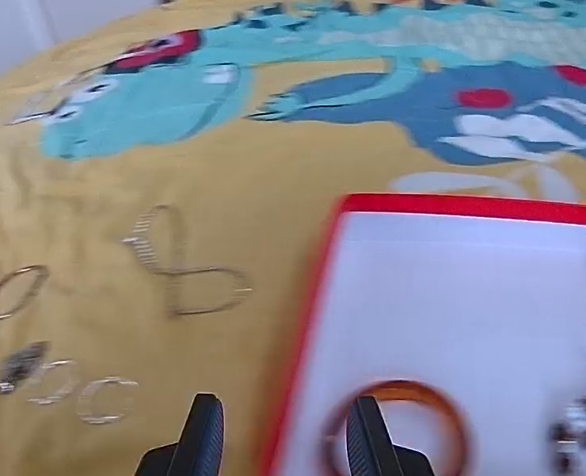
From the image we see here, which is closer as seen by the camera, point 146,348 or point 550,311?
point 550,311

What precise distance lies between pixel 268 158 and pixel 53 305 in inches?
9.18

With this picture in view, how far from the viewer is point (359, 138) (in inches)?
17.69

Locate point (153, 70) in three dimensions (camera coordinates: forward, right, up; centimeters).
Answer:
(74.1, -22.4, 27.7)

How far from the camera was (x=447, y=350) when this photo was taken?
0.27 metres

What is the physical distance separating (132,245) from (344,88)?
11.86 inches

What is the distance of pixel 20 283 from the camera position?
389mm

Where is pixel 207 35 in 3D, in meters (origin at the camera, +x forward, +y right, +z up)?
(0.824, -0.153, 0.370)

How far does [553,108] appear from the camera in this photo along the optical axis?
428 mm

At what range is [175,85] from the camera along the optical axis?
664mm

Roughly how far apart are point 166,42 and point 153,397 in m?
0.75

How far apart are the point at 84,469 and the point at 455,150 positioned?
37.7cm

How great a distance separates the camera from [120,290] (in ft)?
1.18

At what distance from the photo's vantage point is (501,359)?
25.7 cm

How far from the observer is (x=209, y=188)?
1.437 feet

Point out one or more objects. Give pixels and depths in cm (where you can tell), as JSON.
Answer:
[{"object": "orange bangle", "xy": [456, 418]}, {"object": "gold bangle", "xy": [13, 291]}, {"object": "red box", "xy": [298, 378], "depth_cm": 24.0}, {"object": "silver chain", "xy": [187, 276]}]

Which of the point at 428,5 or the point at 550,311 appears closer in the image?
the point at 550,311

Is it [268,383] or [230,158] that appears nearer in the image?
[268,383]
